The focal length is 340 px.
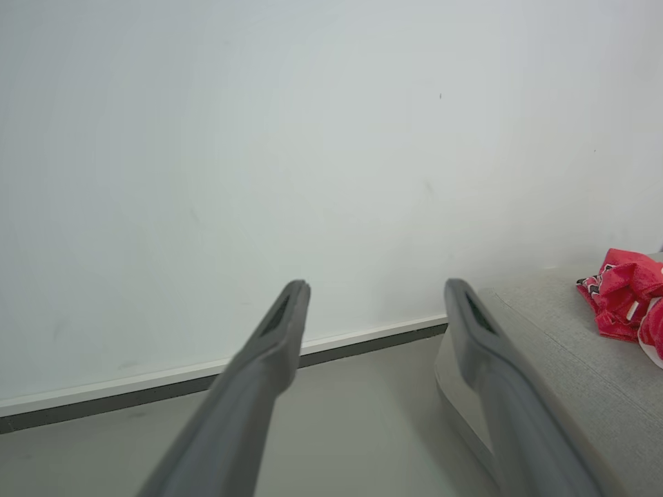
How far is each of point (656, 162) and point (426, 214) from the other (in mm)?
908

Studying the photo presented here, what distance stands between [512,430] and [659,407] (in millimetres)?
465

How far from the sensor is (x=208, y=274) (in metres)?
0.590

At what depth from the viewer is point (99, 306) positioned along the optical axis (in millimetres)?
544

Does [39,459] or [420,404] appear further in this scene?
[420,404]

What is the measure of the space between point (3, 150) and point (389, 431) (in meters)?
0.733

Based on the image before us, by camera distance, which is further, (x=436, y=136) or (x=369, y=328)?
(x=369, y=328)

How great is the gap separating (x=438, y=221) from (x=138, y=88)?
579mm

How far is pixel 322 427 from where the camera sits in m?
0.644

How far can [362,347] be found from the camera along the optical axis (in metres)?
0.825

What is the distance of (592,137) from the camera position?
79.5 cm

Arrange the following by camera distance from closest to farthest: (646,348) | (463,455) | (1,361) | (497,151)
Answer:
1. (646,348)
2. (1,361)
3. (463,455)
4. (497,151)

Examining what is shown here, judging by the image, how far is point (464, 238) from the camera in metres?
0.795

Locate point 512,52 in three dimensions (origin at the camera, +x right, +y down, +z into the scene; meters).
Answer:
(0.341, -0.374, 0.608)

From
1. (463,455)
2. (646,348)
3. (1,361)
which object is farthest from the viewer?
(463,455)

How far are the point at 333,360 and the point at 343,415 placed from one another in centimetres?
15.2

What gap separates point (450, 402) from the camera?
59.3 cm

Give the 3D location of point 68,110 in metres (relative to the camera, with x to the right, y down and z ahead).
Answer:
(-0.312, -0.165, 0.427)

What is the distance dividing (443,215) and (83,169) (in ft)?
2.060

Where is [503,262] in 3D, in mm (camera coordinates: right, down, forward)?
(486, 39, 903)

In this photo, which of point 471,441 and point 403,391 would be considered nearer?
point 471,441

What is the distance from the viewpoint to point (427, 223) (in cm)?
72.7

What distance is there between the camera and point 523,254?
92.5cm
